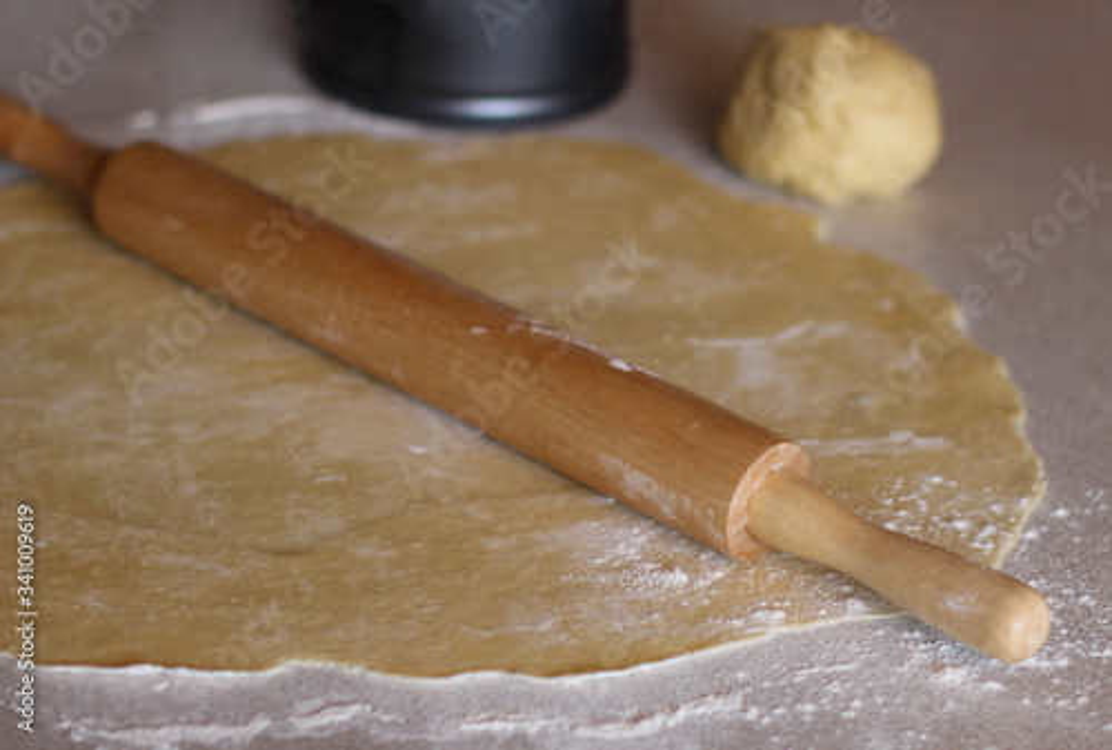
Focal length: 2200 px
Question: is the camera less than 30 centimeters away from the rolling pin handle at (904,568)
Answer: no

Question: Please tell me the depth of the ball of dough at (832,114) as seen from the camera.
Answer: 84.8 centimeters or so.

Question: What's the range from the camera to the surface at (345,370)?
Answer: Estimated at 74.5 centimeters.

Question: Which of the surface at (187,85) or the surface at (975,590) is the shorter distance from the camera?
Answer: Pretty sure it's the surface at (975,590).

